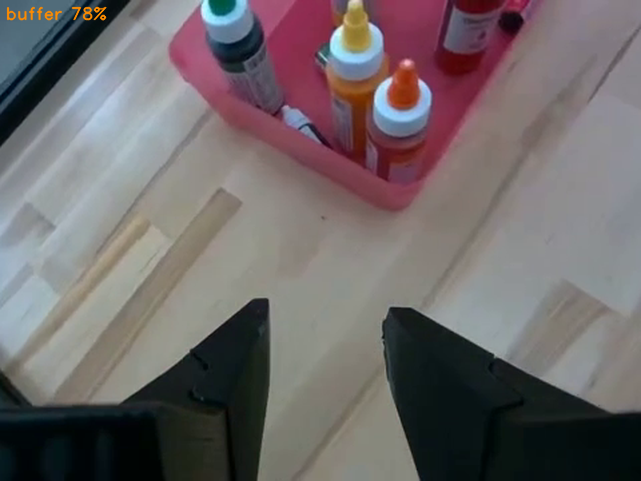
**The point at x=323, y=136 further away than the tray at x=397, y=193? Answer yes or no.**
yes

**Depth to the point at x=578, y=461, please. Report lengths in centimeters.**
4.9 cm

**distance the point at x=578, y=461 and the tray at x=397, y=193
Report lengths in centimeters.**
21.0 cm

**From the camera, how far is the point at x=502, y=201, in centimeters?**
29.1 cm

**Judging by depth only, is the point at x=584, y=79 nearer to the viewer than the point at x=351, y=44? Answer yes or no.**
no

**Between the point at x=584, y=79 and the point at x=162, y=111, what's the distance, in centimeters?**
30.8 cm

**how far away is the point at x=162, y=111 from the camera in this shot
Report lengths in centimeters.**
33.5 cm

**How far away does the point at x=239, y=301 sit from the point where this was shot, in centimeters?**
29.0 cm

